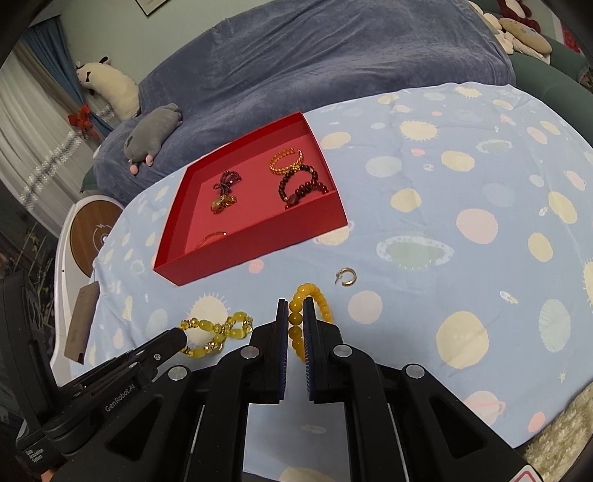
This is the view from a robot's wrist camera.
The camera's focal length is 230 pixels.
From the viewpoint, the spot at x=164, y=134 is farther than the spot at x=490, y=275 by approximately 89.3 cm.
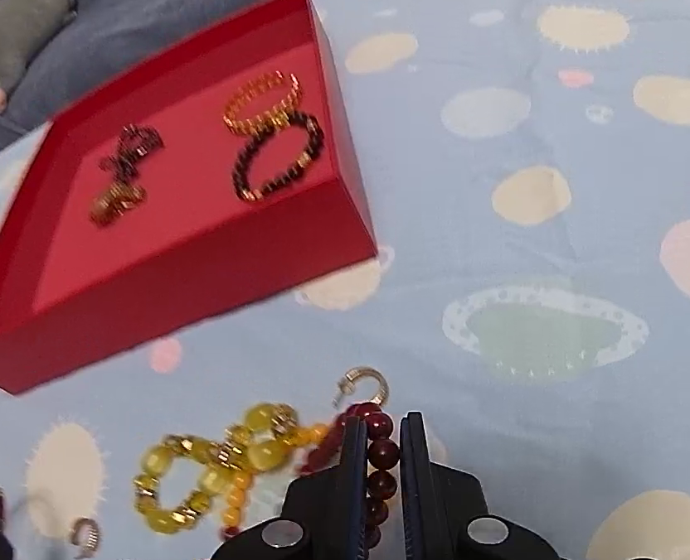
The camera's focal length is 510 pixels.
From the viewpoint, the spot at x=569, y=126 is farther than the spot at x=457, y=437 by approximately 6.5 cm.
